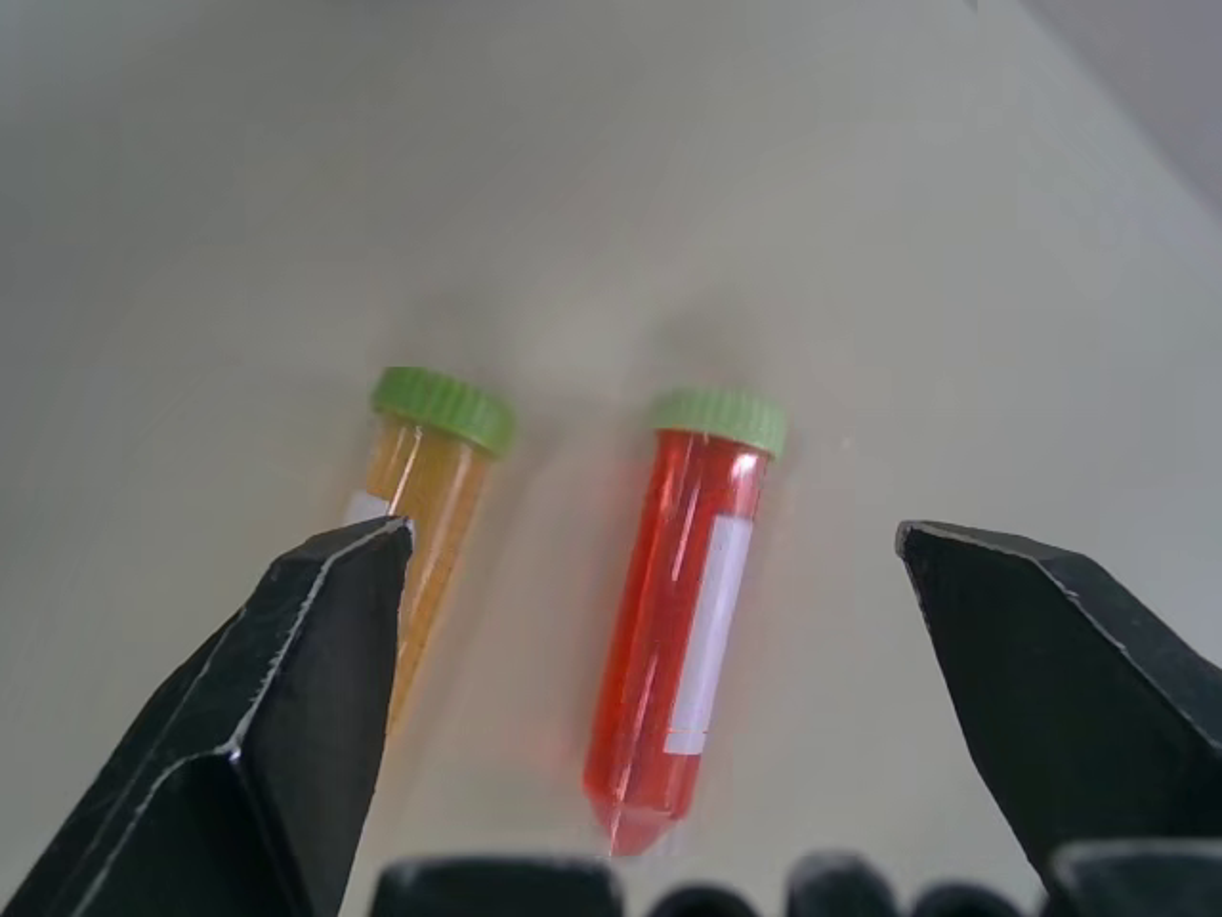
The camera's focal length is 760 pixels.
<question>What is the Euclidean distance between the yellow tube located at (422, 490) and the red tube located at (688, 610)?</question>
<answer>7.1 cm</answer>
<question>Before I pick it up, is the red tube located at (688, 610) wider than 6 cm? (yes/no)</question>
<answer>No</answer>
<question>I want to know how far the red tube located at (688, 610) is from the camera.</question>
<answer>18.6 cm</answer>
